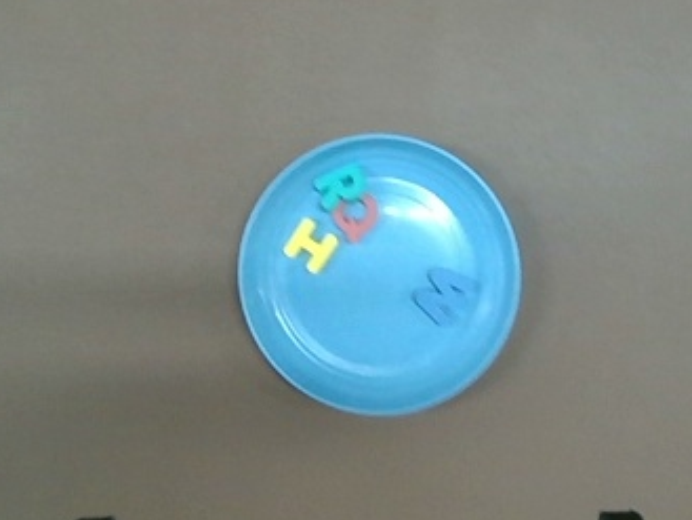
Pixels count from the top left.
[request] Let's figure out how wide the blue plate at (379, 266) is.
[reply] Close to 19.7 cm.
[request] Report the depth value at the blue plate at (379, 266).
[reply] Maybe 58.5 cm.
